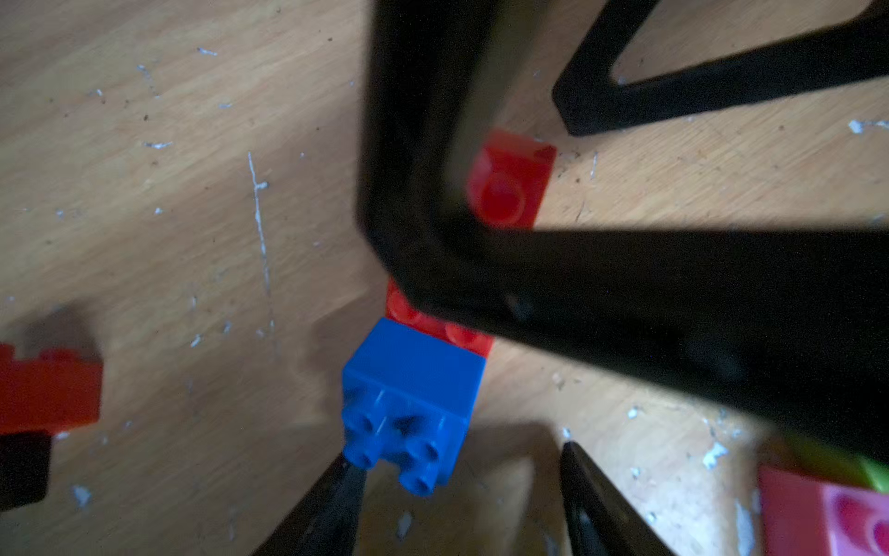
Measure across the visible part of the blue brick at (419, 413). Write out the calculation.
Actual size ≈ 3.3 cm
Opposite edges: (342, 382), (466, 432)
Size in pixels = √((466 − 342)² + (432 − 382)²) = 134 px
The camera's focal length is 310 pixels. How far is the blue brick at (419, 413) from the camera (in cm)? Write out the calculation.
Distance = focal length × actual size ÷ size in pixels = 310 × 3.3 ÷ 134 = 7.6 cm
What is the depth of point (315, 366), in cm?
10.8
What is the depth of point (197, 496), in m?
0.099
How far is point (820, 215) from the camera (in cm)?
11.5
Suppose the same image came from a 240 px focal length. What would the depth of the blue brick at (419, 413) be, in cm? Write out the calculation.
Distance = focal length × actual size ÷ size in pixels = 240 × 3.3 ÷ 134 = 5.9 cm
